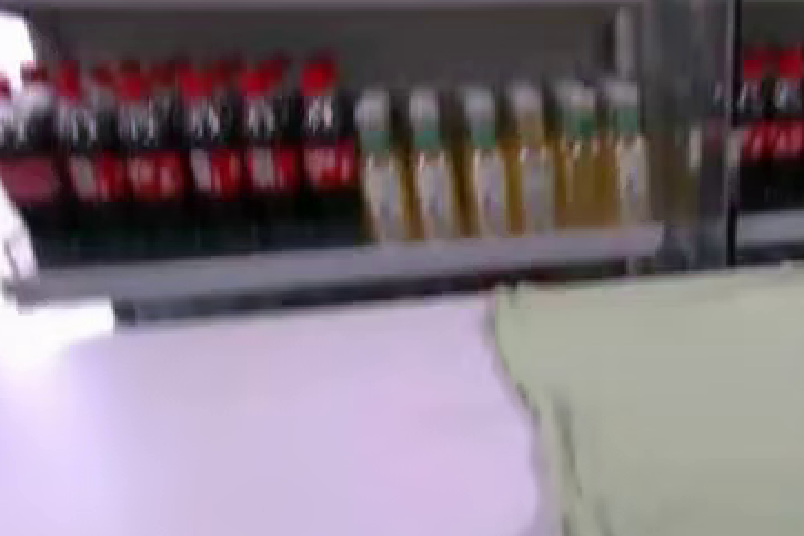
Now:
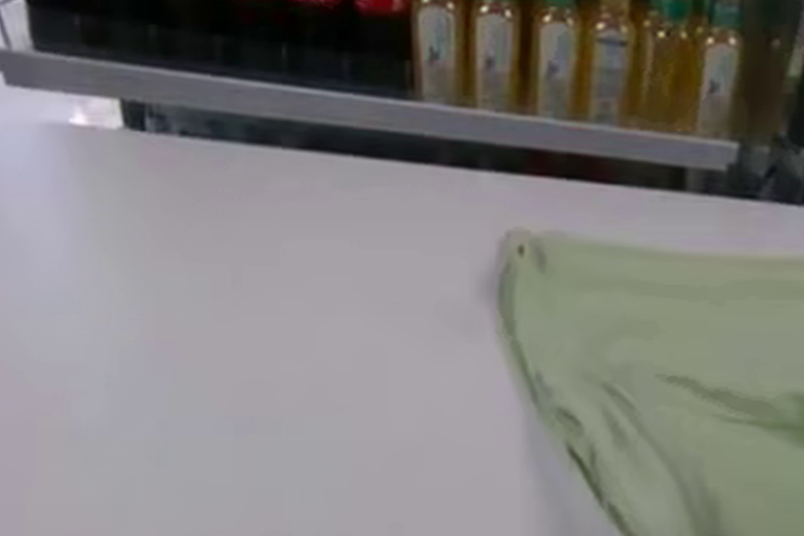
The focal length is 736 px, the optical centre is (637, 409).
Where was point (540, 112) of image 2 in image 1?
[484, 236]
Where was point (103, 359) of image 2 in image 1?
[187, 498]
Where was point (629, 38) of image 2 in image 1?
[550, 159]
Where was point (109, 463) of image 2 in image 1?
out of view
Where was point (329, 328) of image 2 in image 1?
[349, 444]
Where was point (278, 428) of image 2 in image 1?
[328, 520]
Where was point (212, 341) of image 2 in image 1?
[263, 470]
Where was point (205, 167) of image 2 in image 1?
[221, 343]
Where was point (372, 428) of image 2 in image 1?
[397, 507]
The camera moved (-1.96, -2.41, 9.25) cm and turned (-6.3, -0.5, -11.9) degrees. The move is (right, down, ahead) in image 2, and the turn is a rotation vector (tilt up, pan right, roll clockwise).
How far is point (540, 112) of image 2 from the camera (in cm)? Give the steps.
In image 1: (484, 236)
Lens distortion: small
Without the rotation = (484, 236) rotated by (6.3, 0.5, 11.9) degrees = (534, 120)
Parallax in y = 120 − 112 = 8 px, too small to triangulate
Estimated depth ≈ 95.1 cm
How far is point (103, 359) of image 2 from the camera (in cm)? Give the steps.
In image 1: (187, 498)
Lens distortion: small
Without the rotation = (187, 498) rotated by (6.3, 0.5, 11.9) degrees = (196, 324)
Parallax in x = 196 − 103 = 93 px
Pixels from centre = 196 − 637 = -441 px
Depth = (focal length × move right − pixels from centre × move ahead) / parallax = (736 × (-1.96) − (-441) × 9.25) / 93 = (-1442.56 − (-4079.25)) / 93 = 2636.69 / 93 = 28.4 cm
